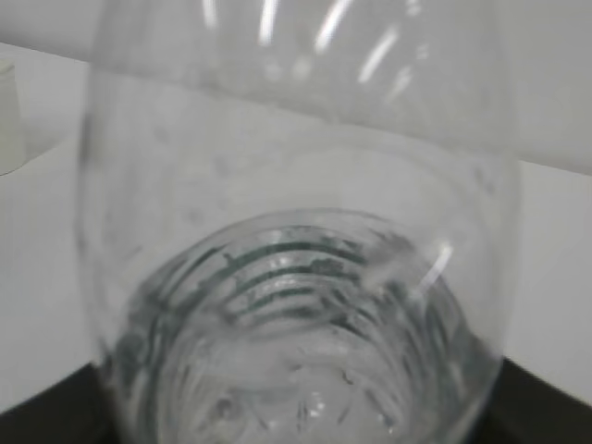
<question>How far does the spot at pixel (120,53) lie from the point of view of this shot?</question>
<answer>Around 45.1 cm</answer>
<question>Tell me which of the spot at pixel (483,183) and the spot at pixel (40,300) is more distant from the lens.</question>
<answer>The spot at pixel (483,183)</answer>
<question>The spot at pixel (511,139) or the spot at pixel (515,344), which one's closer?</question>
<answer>The spot at pixel (515,344)</answer>
